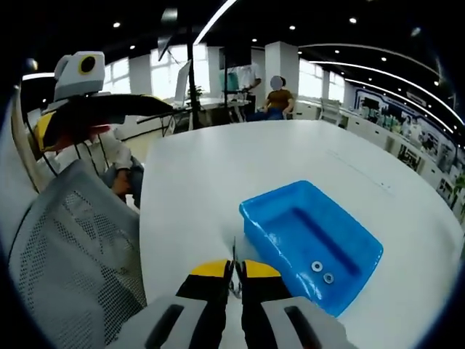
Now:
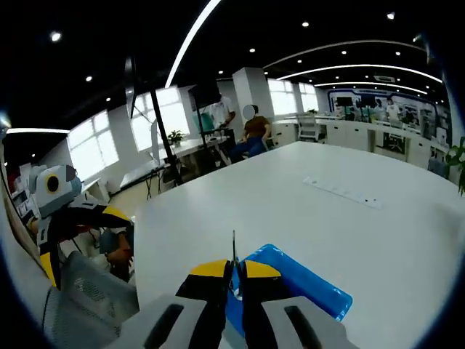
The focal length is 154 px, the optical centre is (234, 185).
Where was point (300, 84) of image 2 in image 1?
[331, 73]
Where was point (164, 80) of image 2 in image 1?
[195, 35]
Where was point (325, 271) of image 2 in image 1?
hidden
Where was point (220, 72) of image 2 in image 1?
[254, 40]
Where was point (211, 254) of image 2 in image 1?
[232, 187]
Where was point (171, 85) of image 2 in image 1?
[201, 42]
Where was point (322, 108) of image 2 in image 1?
[347, 102]
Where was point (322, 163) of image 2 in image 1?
[344, 144]
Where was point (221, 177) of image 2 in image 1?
[244, 128]
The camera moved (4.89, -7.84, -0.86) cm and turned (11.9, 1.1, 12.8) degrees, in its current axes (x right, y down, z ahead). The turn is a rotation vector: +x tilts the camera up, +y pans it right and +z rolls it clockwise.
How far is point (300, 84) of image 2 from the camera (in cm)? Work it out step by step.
In image 1: (331, 73)
Lens distortion: too large to triangulate
Depth by eye ≈ 466.3 cm
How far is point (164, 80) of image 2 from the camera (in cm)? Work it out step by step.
In image 1: (195, 35)
Lens distortion: too large to triangulate
Depth by eye ≈ 298.7 cm
